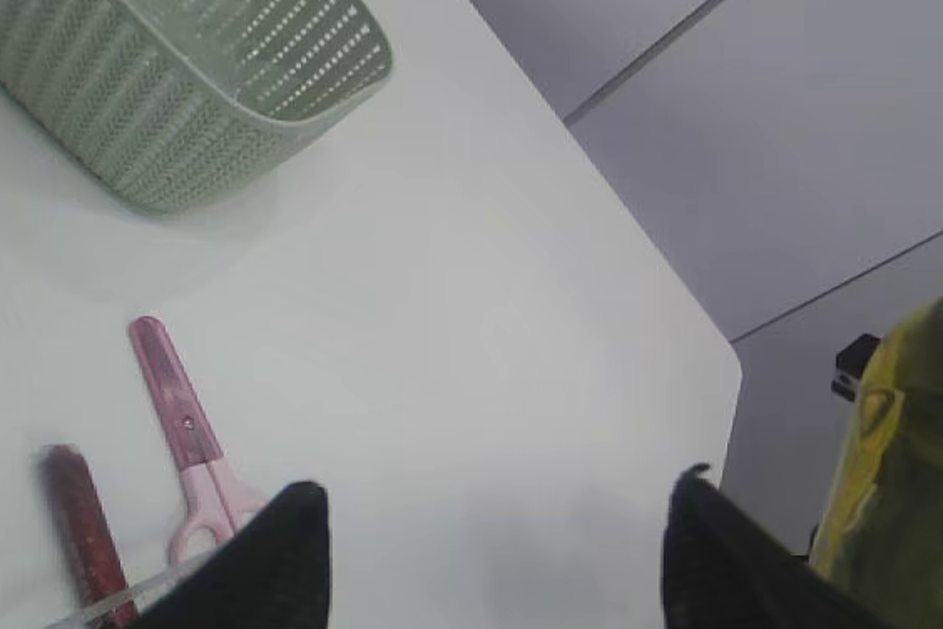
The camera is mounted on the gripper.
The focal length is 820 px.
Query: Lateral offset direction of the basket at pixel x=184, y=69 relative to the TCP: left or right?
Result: left
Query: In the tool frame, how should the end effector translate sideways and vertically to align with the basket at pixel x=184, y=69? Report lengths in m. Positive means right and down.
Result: [-0.116, -0.050]
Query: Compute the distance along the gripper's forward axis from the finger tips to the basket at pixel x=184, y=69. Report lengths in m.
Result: 0.224
